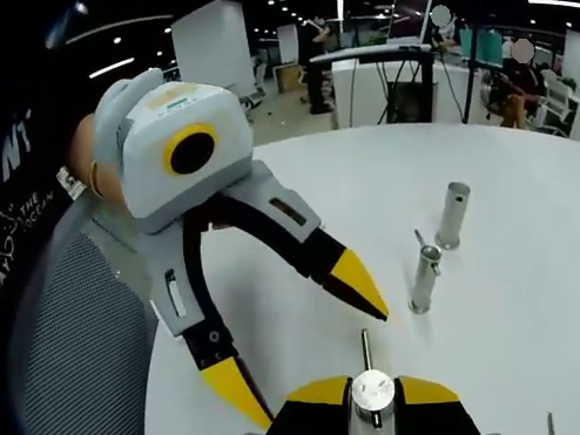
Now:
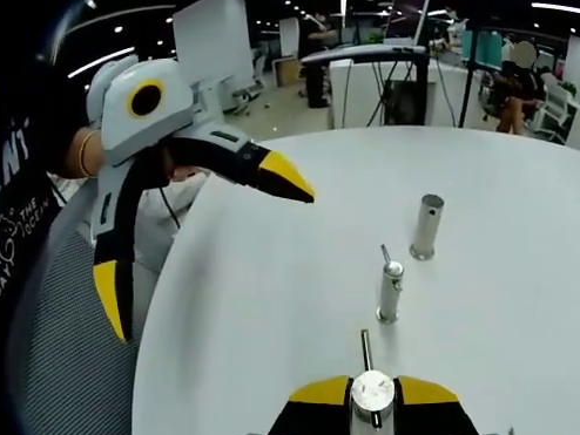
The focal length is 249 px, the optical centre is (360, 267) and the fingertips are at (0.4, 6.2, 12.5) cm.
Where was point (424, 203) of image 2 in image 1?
[450, 190]
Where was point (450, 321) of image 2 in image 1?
[481, 310]
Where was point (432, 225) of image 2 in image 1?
[458, 213]
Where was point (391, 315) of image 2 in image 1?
[424, 305]
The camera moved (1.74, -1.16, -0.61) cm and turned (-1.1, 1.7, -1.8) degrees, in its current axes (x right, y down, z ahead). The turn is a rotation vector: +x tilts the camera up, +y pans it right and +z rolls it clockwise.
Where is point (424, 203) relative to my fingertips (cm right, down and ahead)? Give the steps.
In image 1: (450, 190)
Lens distortion: too large to triangulate
Depth by eye ~ 19.5 cm
Right of the camera ~ 5.2 cm
Down from the camera ~ -5.3 cm
Offset = (right, down, depth) - fingertips = (5.2, -5.3, 19.5) - (0.4, 6.2, 12.5) = (4.8, -11.5, 7.0) cm
Would closing now pinch that exact spot? no
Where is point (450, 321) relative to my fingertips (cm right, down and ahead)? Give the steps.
In image 1: (481, 310)
Lens distortion: too large to triangulate
Depth by eye ~ 19.8 cm
Right of the camera ~ 7.6 cm
Down from the camera ~ 4.6 cm
Offset = (right, down, depth) - fingertips = (7.6, 4.6, 19.8) - (0.4, 6.2, 12.5) = (7.2, -1.6, 7.3) cm
Would closing now pinch that exact spot? no
